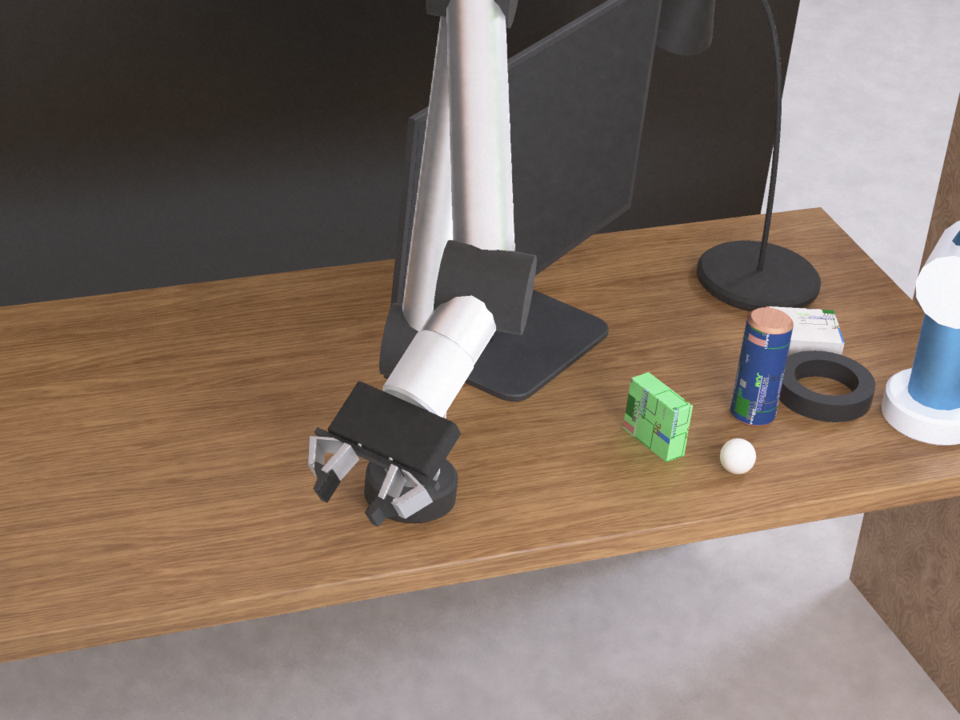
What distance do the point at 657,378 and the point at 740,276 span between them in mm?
359

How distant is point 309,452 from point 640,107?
0.946m

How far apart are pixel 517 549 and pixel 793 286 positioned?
0.663 m

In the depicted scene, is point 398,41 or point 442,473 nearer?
point 442,473

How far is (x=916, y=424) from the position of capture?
2923 millimetres

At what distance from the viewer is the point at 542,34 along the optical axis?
326.0cm

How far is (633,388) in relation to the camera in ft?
9.387

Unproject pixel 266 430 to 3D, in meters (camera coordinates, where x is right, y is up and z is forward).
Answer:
(-0.237, -0.079, 2.822)

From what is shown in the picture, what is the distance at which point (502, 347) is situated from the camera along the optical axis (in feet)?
9.830

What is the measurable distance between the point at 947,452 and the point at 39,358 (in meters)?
1.045

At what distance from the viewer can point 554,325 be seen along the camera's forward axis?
10.005 feet

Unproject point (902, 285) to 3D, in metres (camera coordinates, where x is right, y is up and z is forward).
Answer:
(0.760, 0.135, 4.586)

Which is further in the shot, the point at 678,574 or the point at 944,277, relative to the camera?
the point at 678,574

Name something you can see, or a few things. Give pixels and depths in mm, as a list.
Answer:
- can (762, 366): 2878 mm
- box (658, 417): 2838 mm

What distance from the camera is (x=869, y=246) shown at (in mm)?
4694

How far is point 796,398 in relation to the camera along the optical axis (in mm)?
2952

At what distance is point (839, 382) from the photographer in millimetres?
3026

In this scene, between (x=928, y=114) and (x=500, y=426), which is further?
(x=928, y=114)
